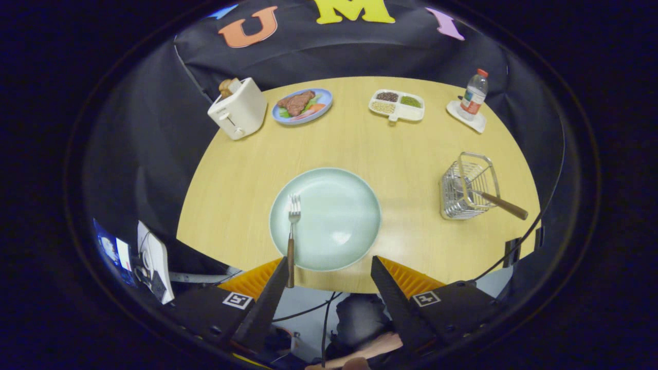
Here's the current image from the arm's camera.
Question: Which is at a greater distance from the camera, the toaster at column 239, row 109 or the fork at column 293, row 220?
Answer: the toaster

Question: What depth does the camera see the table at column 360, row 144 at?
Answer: Approximately 15.1 in.

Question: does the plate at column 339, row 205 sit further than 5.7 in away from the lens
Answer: yep

